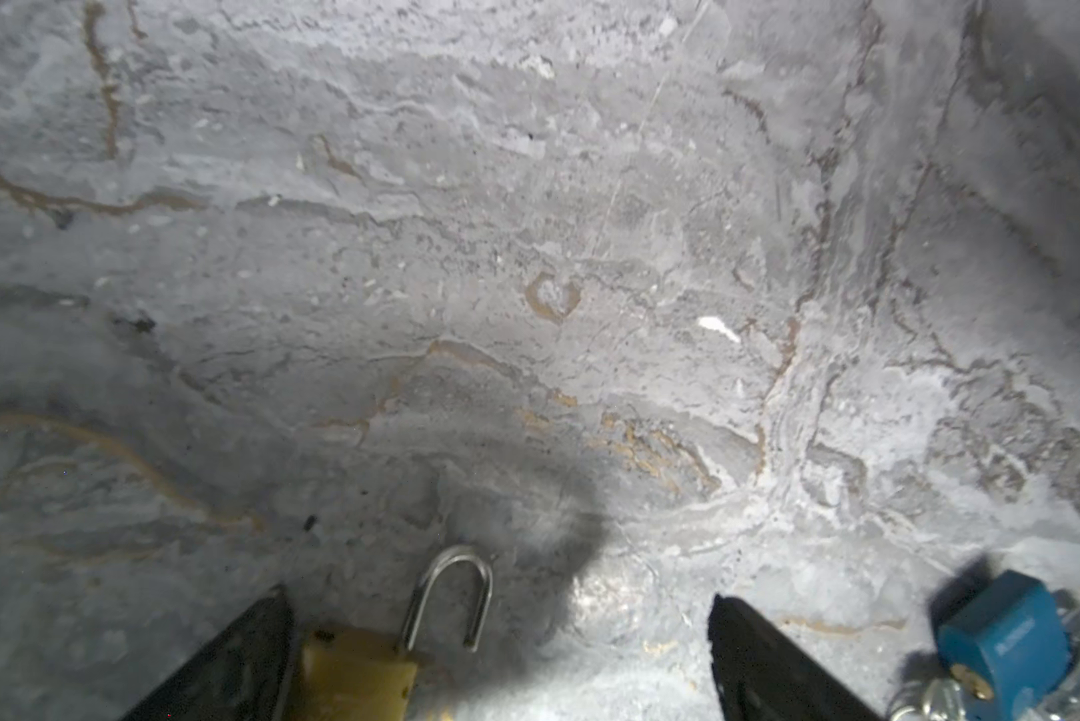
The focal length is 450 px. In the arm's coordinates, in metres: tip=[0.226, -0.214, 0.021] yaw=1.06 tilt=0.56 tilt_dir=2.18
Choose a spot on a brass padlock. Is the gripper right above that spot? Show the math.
Brass padlock: pixel (349, 699)
Spot straight below the gripper: (479, 599)
Error right in the picture ≈ -0.029 m
Error up in the picture ≈ -0.011 m
Picture right, in the arm's axes = (cos(yaw), sin(yaw)) = (cos(1.06), sin(1.06)) = (0.489, 0.872)
Picture up, in the arm's axes = (-sin(yaw), cos(yaw)) = (-0.872, 0.489)
Move = error right × picture right + error up × picture up = -0.029 × (0.489, 0.872) + (-0.011) × (-0.872, 0.489) = (-0.005, -0.031) m
Target = tip + move = (0.226, -0.214) + (-0.005, -0.031) = (0.221, -0.245) m
Distance to move = √((-0.005)² + (-0.031)²) = 0.031 m
Lined up (within 0.02 m)? 0.031 ≥ 0.02, so no
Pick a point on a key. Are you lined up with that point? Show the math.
Key: pixel (939, 707)
Spot straight below the gripper: (479, 599)
Error right in the picture ≈ 0.149 m
Error up in the picture ≈ -0.049 m
Picture right, in the arm's axes = (cos(yaw), sin(yaw)) = (cos(1.06), sin(1.06)) = (0.489, 0.872)
Picture up, in the arm's axes = (-sin(yaw), cos(yaw)) = (-0.872, 0.489)
Move = error right × picture right + error up × picture up = 0.149 × (0.489, 0.872) + (-0.049) × (-0.872, 0.489) = (0.116, 0.106) m
Target = tip + move = (0.226, -0.214) + (0.116, 0.106) = (0.342, -0.108) m
Distance to move = √(0.116² + 0.106²) = 0.157 m
Lined up (within 0.02 m)? 0.157 ≥ 0.02, so no
